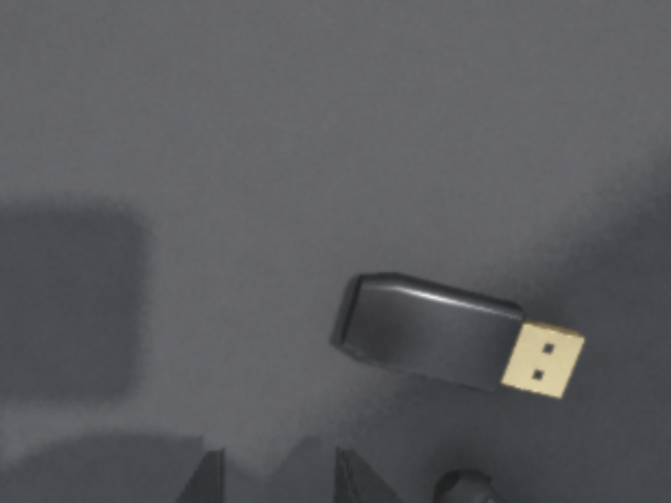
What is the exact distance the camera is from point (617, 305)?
0.16 m

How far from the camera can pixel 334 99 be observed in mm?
147

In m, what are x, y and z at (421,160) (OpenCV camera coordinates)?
(0.015, -0.016, 0.151)

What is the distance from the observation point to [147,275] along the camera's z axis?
15.2cm

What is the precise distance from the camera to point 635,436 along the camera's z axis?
0.17 metres

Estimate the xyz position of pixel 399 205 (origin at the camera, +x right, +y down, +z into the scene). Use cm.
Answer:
(1.1, -0.8, 15.2)

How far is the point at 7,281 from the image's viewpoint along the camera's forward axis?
0.492ft

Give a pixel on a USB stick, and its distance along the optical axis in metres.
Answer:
[456,336], 0.151 metres

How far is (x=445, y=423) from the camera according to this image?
16.3cm

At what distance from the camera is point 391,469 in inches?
6.46

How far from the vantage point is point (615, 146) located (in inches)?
6.03
